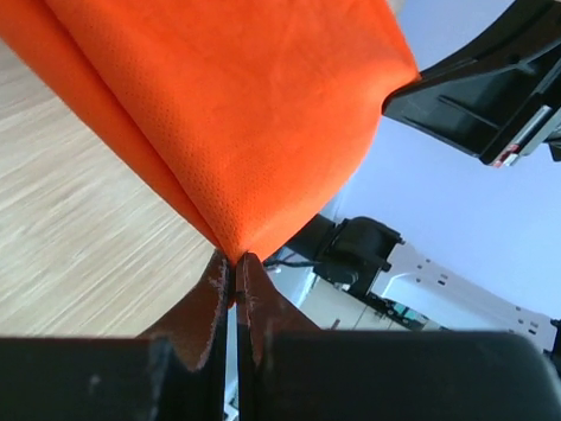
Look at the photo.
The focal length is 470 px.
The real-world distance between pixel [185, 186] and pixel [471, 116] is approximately 9.2 inches.
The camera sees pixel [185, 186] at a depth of 5.5 inches.
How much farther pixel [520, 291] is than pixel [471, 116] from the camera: 22.0 inches.
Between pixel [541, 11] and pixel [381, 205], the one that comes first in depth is pixel [541, 11].
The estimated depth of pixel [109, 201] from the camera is 11.1 inches.
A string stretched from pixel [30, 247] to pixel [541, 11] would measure 12.9 inches.
